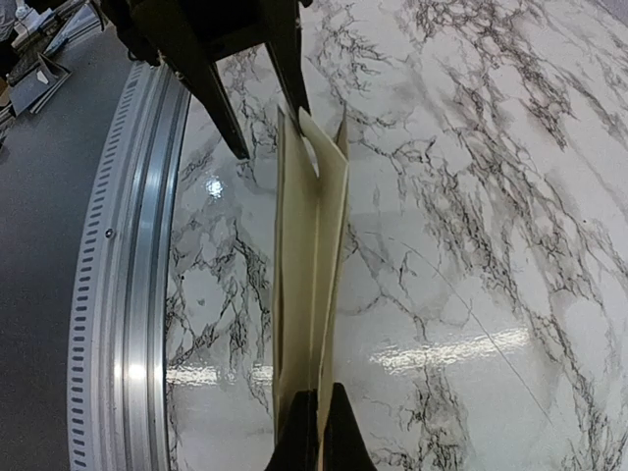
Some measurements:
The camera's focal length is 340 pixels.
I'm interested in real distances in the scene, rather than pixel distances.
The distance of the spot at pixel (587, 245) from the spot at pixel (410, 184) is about 6.5 inches.
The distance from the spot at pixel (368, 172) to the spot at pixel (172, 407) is 10.0 inches.
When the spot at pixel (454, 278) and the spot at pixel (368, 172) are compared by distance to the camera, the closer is the spot at pixel (454, 278).
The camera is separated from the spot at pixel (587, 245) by 8.5 inches.
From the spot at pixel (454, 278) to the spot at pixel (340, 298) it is 3.4 inches.
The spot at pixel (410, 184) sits 10.7 inches from the camera.
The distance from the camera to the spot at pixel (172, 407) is 9.2 inches.
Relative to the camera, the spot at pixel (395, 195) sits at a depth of 10.6 inches.
